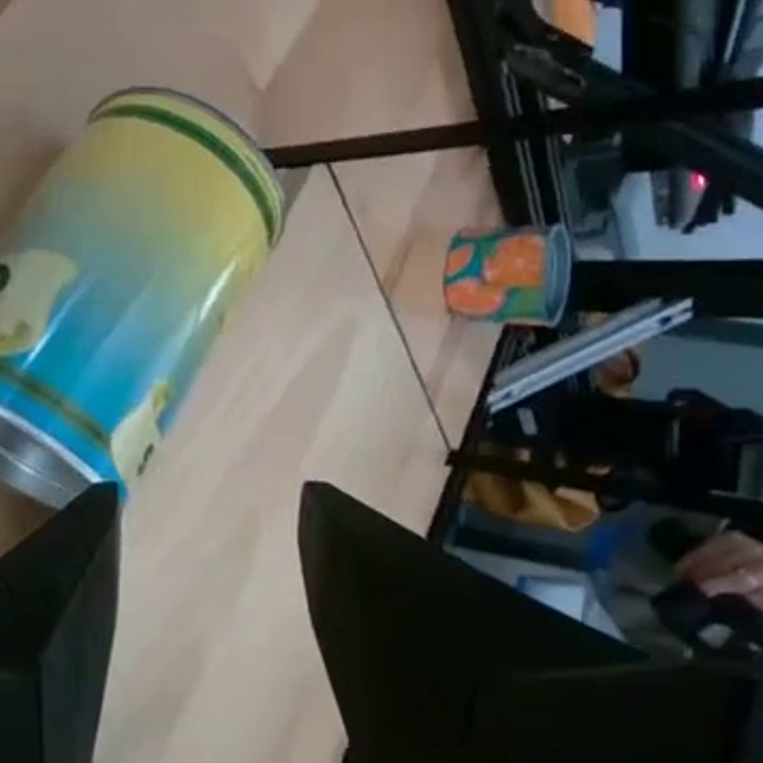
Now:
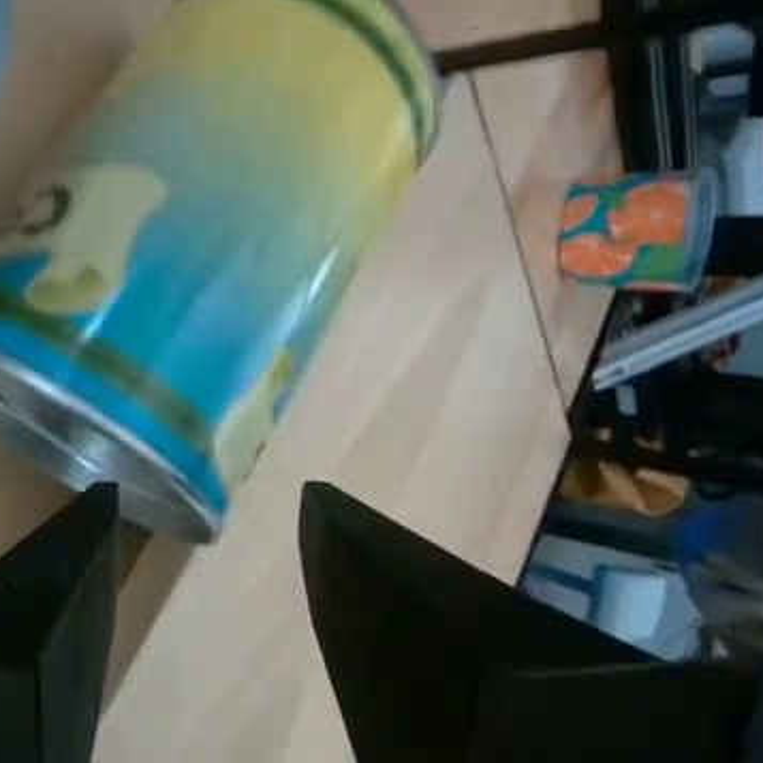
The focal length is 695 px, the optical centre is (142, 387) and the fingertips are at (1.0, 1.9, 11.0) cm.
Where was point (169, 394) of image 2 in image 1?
[82, 412]
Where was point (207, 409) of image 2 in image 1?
[108, 422]
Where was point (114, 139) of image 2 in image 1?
[40, 232]
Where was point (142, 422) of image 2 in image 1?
[62, 432]
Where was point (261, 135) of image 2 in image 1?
[145, 228]
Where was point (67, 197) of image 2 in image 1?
[7, 273]
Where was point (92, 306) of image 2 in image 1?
[25, 350]
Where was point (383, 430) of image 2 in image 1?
[267, 441]
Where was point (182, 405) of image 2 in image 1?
[91, 419]
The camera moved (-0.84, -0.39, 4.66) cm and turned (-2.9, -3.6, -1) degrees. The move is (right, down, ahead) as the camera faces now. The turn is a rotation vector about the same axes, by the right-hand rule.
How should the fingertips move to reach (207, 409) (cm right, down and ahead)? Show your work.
Same point in image 1: (108, 422)
Lens distortion: small
Without the rotation = (108, 422) rotated by (2.9, 3.6, 1) degrees = (151, 387)
Disparity in x = 151 - 207 = -56 px
Pixels from centre = 151 - 142 = 9 px
Depth = (focal length · move right - pixels from centre · move ahead) / disparity = (695 · (-0.84) - 9 · 4.66) / (-56) = (-583.8 - 41.94) / (-56) = -625.74 / (-56) = 11.2 cm
Right of the camera = (x - centre x) · depth / focal length = (207 - 142) · 11.2 / 695 = 1.0 cm
Down from the camera = (y - centre y) · depth / focal length = (409 - 387) · 11.2 / 695 = 0.4 cm
Offset = (right, down, depth) - fingertips = (1.0, 0.4, 11.2) - (1.0, 1.9, 11.0) = (0.0, -1.5, 0.2) cm
Between the fingers? maybe
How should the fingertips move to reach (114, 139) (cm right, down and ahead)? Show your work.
Same point in image 1: (40, 232)
Lens distortion: small
Without the rotation = (40, 232) rotated by (2.9, 3.6, 1) degrees = (86, 194)
Disparity in y = 194 - 139 = 55 px
Pixels from centre = 194 - 387 = -193 px
Depth = (focal length · move down - pixels from centre · move ahead) / disparity = (695 · (-0.39) - (-193) · 4.66) / 55 = (-271.05 - (-899.38)) / 55 = 628.33 / 55 = 11.4 cm
Right of the camera = (x - centre x) · depth / focal length = (114 - 142) · 11.4 / 695 = -0.5 cm
Down from the camera = (y - centre y) · depth / focal length = (139 - 387) · 11.4 / 695 = -4.1 cm
Offset = (right, down, depth) - fingertips = (-0.5, -4.1, 11.4) - (1.0, 1.9, 11.0) = (-1.5, -6.0, 0.4) cm
Between the fingers? no
